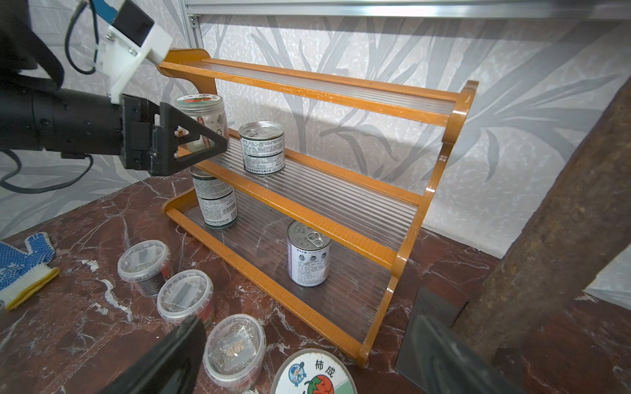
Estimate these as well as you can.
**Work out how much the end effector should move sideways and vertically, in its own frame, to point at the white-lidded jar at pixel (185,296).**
17.4 cm left and 16.5 cm down

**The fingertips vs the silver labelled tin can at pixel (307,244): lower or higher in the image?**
lower

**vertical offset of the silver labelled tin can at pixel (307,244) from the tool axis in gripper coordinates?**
12.3 cm down

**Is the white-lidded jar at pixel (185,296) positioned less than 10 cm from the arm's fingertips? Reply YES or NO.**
NO

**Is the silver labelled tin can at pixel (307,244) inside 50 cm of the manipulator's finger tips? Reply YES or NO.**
YES

